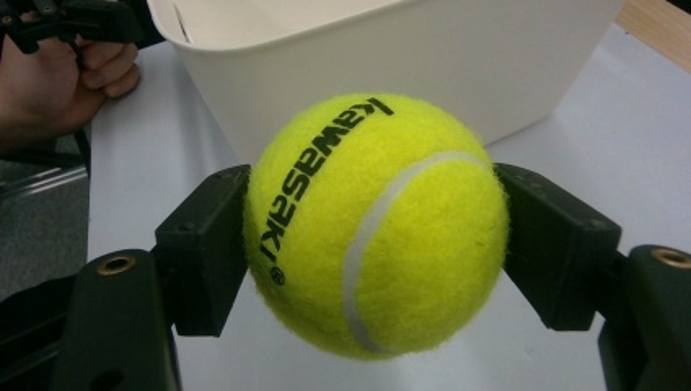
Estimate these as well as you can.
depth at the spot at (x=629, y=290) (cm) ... 6.4
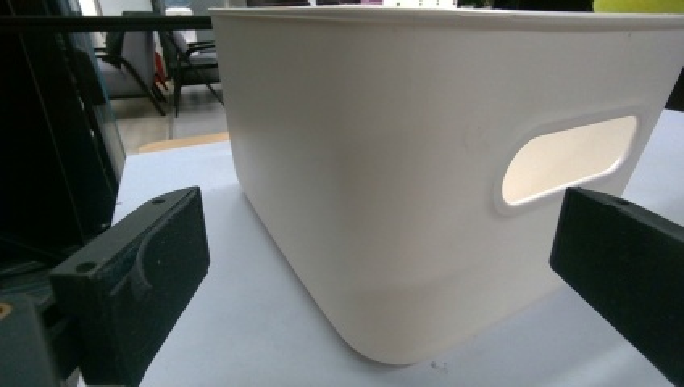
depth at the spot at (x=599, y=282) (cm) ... 6.9
